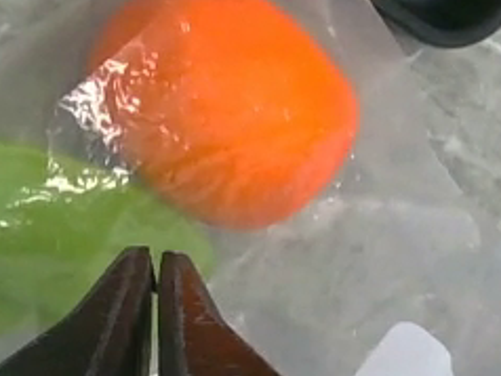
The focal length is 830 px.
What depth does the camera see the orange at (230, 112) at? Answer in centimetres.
around 20.1 cm

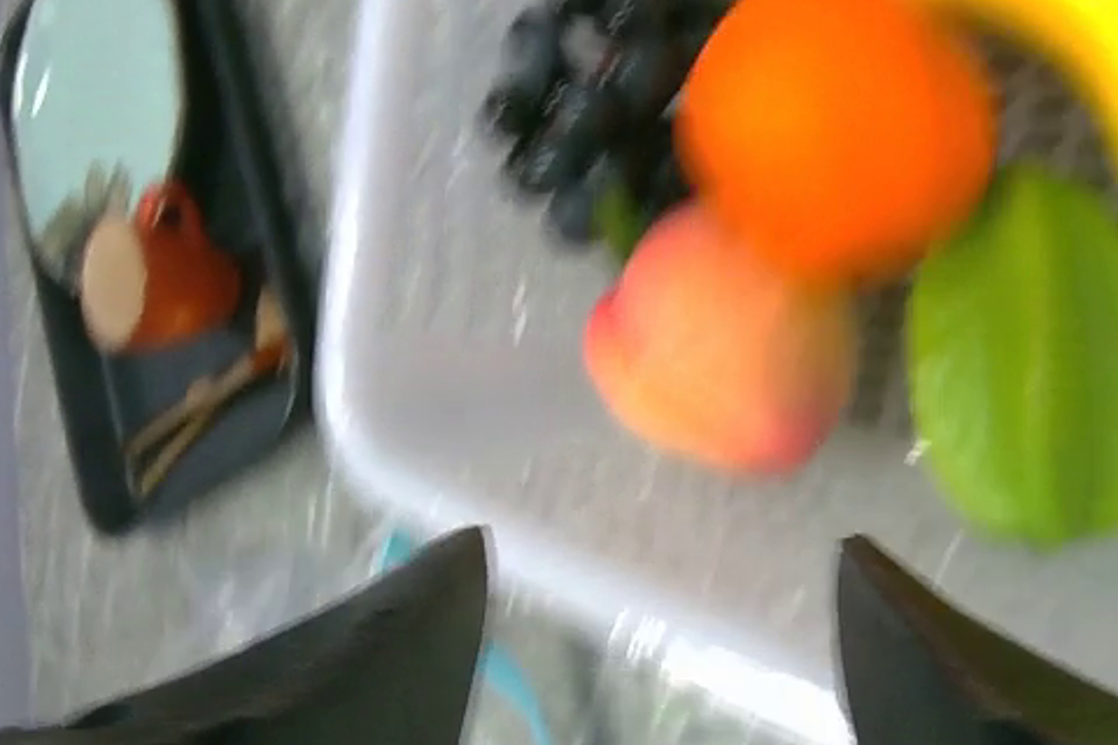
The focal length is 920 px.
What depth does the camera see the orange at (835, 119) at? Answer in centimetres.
around 19.3 cm

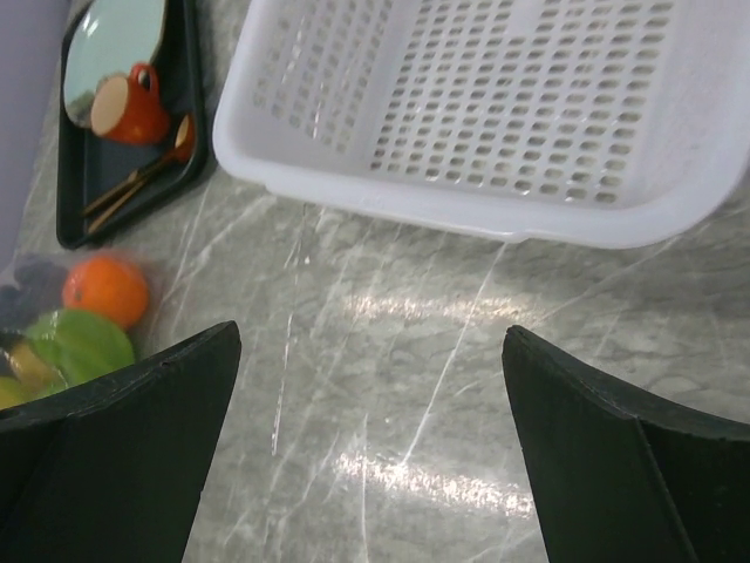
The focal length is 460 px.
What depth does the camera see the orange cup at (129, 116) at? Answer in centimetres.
around 44.3 cm

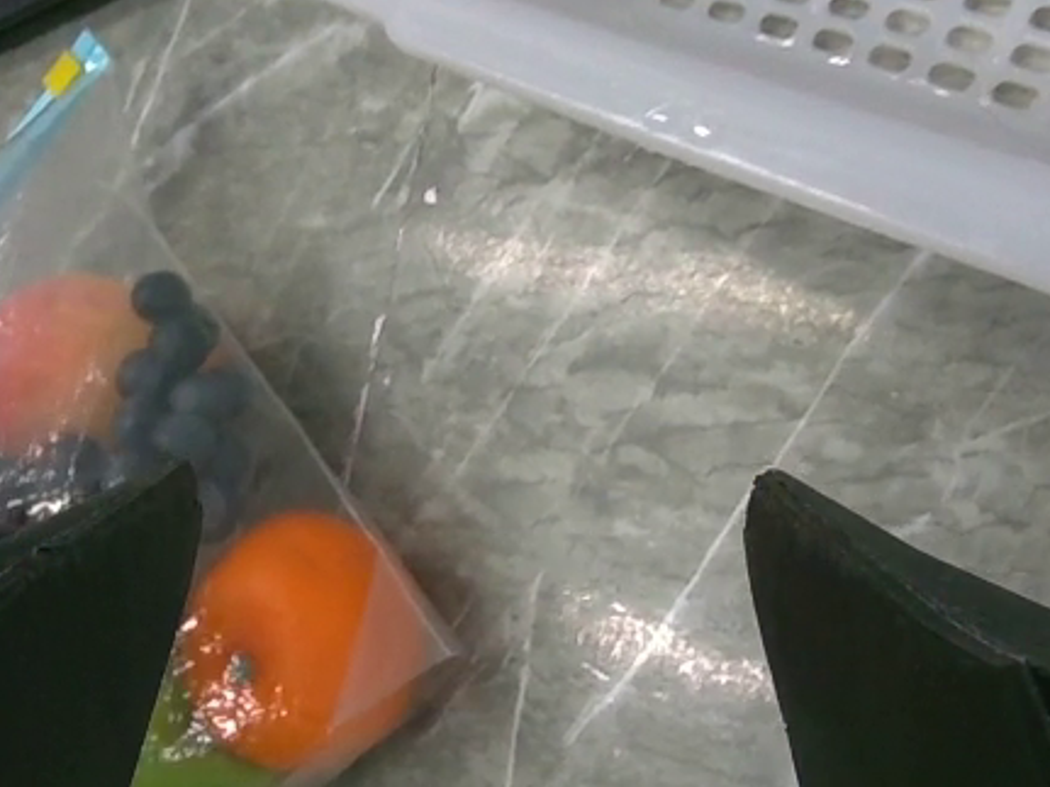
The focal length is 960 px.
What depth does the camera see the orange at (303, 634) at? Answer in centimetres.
around 26.1 cm

